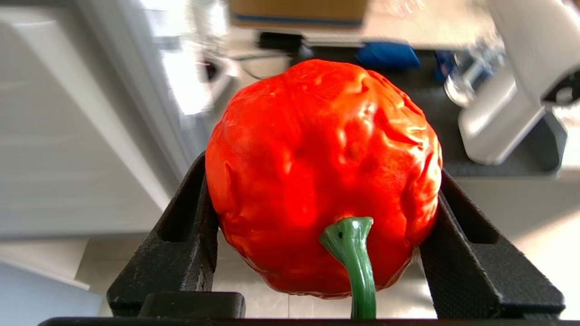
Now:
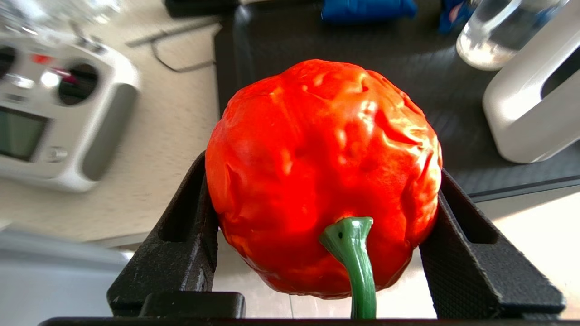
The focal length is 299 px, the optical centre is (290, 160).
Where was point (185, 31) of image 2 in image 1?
[266, 56]
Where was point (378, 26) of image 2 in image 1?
[395, 71]
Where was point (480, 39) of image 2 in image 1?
[460, 88]
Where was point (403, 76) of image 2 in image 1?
hidden
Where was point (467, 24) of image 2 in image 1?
[452, 77]
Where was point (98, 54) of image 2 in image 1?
[214, 59]
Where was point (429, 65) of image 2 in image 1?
[426, 99]
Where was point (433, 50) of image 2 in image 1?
[430, 91]
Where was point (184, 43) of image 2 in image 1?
[263, 64]
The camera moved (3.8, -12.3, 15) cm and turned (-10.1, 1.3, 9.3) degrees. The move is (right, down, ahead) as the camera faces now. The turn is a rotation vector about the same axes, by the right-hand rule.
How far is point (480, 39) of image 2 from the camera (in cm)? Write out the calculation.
Match in image 1: (460, 88)
Lens distortion: small
Corrected for the turn = (460, 88) rotated by (10.1, -1.3, -9.3) degrees = (444, 2)
Disparity in y = 2 − 39 = -37 px
Pixels from centre = 2 − 160 = -158 px
Depth = (focal length × move down − pixels from centre × move ahead) / disparity = (299 × (-12.3) − (-158) × 15) / (-37) = (-3677.7 − (-2370)) / (-37) = -1307.7 / (-37) = 35.3 cm
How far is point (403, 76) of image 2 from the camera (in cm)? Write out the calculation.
Match in image 1: hidden, so can't triangulate
Estimated depth ≈ 35.5 cm
